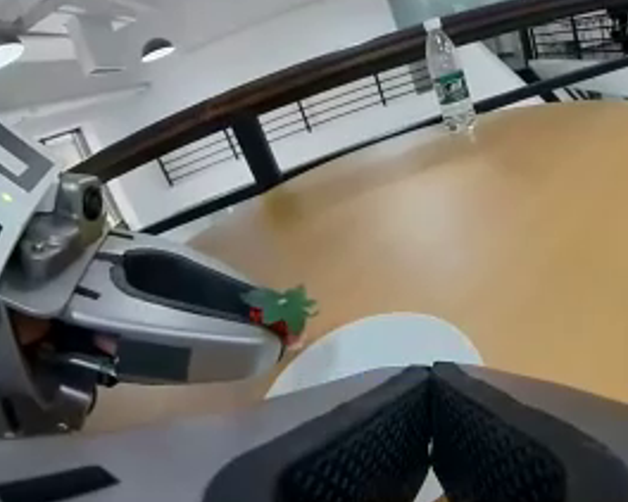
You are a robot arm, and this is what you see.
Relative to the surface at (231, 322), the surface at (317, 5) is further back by 4.6 metres.
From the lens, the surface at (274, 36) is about 5.1 metres away.
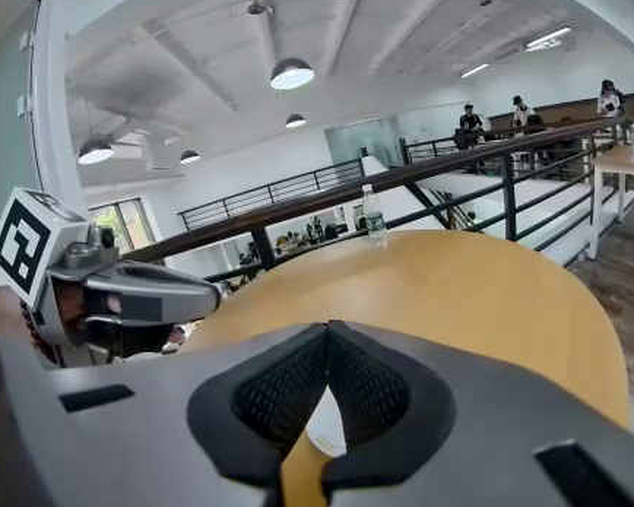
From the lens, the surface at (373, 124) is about 5.3 metres away.
